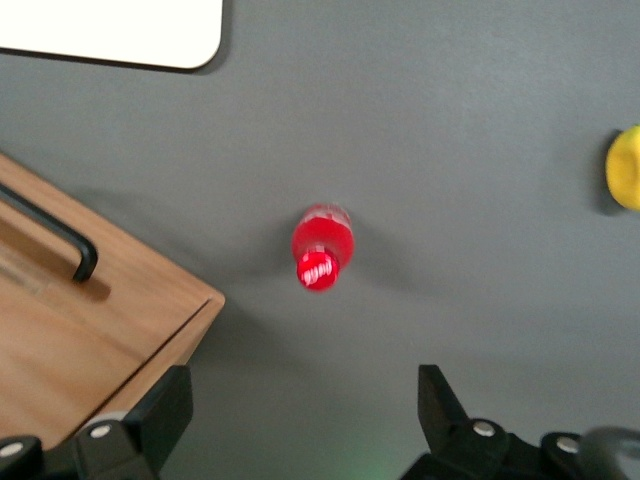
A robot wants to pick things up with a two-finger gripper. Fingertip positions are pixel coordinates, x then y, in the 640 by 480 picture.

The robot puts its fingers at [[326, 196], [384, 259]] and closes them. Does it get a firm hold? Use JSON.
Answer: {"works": false, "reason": "misses"}

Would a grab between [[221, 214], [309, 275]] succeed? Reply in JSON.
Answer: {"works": false, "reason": "finger_hits_object"}

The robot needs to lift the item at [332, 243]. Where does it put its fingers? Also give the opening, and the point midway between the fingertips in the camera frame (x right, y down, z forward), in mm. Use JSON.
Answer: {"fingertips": [[276, 278], [362, 241]], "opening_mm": 66, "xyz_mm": [-4, 14, 271]}

